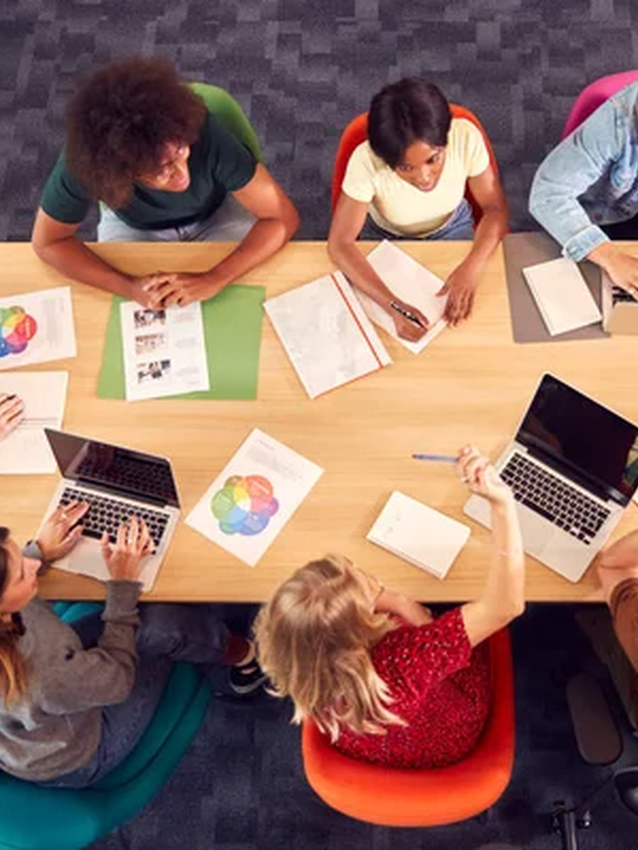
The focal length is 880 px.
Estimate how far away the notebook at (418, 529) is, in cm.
196.4
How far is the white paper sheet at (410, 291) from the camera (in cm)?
223.6
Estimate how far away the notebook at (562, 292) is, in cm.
221.9
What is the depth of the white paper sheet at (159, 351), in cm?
216.4
